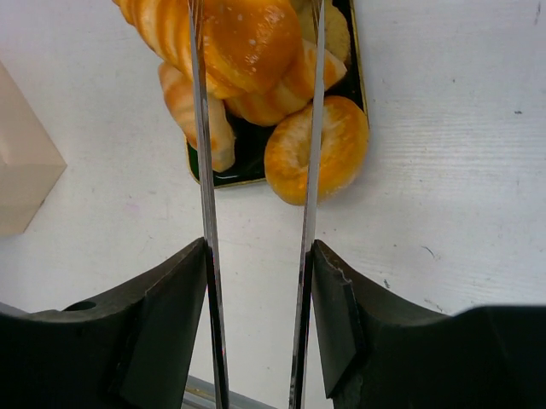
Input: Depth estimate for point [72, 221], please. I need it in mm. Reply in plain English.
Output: Point [72, 221] appears at a camera distance of 459 millimeters.
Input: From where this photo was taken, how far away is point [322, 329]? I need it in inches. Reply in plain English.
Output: The distance from the camera to point [322, 329] is 4.6 inches.
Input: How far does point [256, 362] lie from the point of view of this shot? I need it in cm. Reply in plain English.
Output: The z-distance from the camera to point [256, 362] is 35.2 centimeters.
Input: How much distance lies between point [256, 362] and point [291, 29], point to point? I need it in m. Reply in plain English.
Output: The real-world distance between point [256, 362] and point [291, 29] is approximately 0.312 meters.
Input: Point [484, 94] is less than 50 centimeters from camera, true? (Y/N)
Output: Y.
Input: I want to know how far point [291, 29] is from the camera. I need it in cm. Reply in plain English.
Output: Looking through the camera, point [291, 29] is about 20.6 centimeters away.
